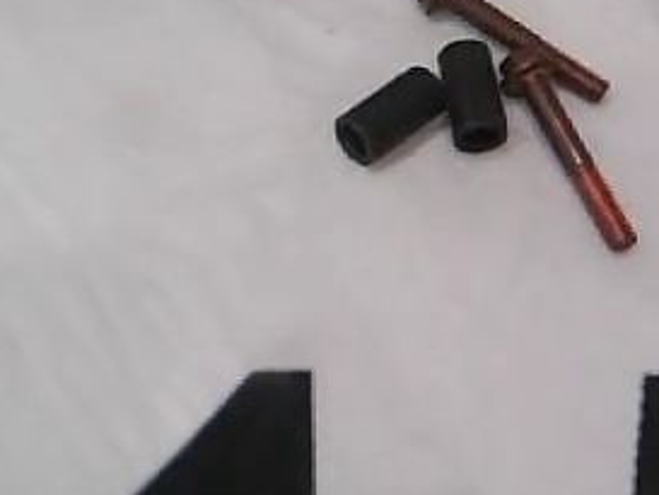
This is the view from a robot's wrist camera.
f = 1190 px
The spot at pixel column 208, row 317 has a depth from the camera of 341 mm.
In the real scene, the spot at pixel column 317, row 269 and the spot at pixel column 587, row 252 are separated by 84 mm, point to point.
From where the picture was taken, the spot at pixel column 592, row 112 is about 390 mm away.
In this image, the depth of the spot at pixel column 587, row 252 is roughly 364 mm.
